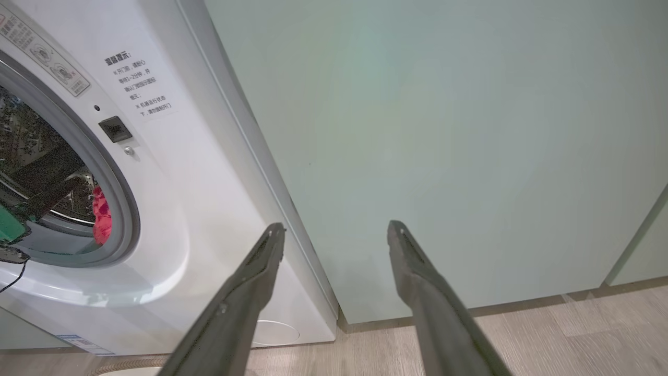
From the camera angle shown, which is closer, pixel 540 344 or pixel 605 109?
pixel 605 109

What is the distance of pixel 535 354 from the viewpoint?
16.24 inches

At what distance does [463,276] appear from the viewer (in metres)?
0.361

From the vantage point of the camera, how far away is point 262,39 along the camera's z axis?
180mm

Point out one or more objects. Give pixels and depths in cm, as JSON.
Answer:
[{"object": "grey gasket", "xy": [128, 220], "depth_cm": 30.8}, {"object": "clothes", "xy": [102, 216], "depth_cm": 37.5}, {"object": "printed notice", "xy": [140, 83], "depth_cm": 19.1}]

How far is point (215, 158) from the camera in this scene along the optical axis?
232 mm

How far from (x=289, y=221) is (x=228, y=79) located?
172 millimetres

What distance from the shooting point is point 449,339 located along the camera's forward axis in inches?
2.42

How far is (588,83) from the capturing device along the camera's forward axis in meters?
0.201

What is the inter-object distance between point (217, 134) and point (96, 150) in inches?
5.51

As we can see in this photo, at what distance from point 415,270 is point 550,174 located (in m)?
0.268

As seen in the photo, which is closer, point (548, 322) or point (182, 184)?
point (182, 184)

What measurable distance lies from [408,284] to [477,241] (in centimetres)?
28.2

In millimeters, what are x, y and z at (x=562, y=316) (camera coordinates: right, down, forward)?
(418, 230, 447)

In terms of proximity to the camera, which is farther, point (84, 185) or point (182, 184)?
point (84, 185)

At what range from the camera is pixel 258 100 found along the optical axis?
0.677 ft

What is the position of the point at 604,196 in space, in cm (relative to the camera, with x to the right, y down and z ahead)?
(30.6, 0.7, 27.4)

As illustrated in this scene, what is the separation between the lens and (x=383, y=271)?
1.148 ft
